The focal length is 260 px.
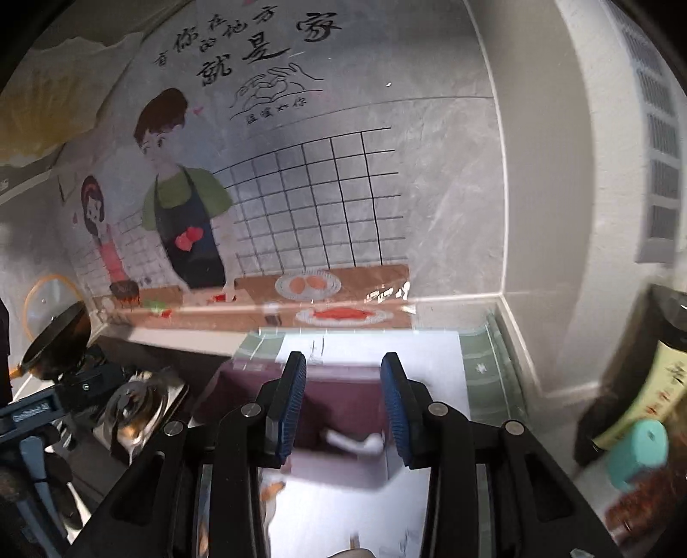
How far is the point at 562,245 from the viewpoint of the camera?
16.8cm

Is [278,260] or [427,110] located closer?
[427,110]

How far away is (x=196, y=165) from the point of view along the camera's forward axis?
359mm

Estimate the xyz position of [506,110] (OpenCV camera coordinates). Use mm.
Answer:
(195, -217, 214)

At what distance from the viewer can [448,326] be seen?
0.40m

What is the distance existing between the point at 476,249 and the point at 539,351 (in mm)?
173

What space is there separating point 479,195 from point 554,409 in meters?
0.28

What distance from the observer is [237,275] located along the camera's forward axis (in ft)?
1.51

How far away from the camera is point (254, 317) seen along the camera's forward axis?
48.8 centimetres

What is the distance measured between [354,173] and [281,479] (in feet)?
1.28

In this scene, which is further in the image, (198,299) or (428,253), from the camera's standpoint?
(198,299)

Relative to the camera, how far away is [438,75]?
229 millimetres

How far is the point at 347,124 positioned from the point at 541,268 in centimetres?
28.7

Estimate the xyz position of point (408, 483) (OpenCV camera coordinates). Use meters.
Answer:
(0.068, 0.197, 0.214)

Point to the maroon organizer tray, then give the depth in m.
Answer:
[344,408], 0.246 m

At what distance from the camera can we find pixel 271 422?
0.238 feet

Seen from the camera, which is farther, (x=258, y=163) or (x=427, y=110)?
(x=258, y=163)

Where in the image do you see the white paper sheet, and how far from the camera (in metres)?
(425, 348), 0.382 metres

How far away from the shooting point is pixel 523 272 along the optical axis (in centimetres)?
27.2
